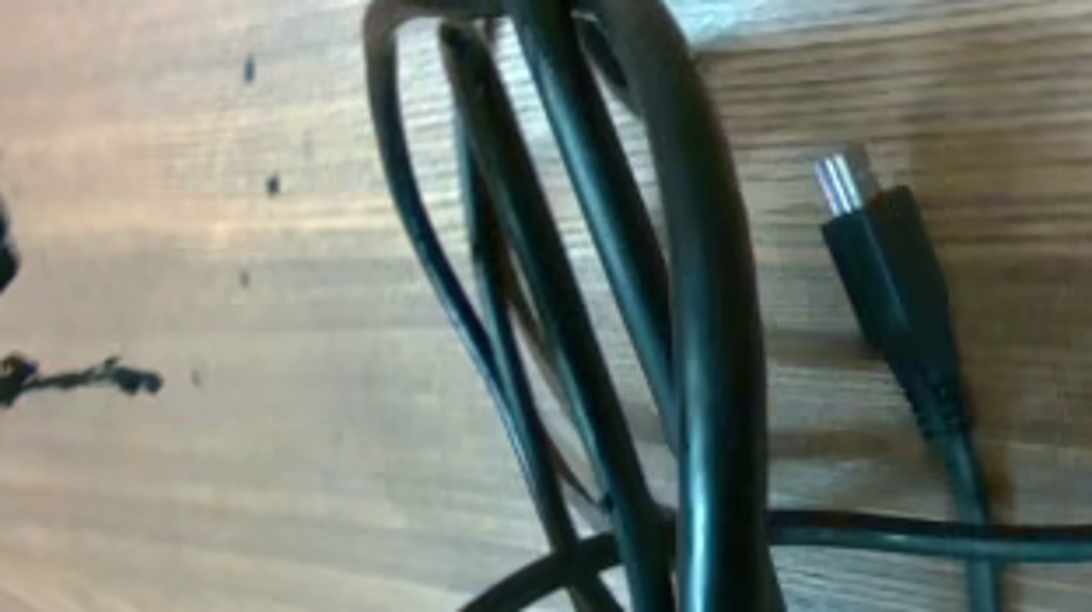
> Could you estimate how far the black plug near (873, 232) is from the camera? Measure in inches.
7.4 inches.
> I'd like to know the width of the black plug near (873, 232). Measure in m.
I'd estimate 0.016 metres.
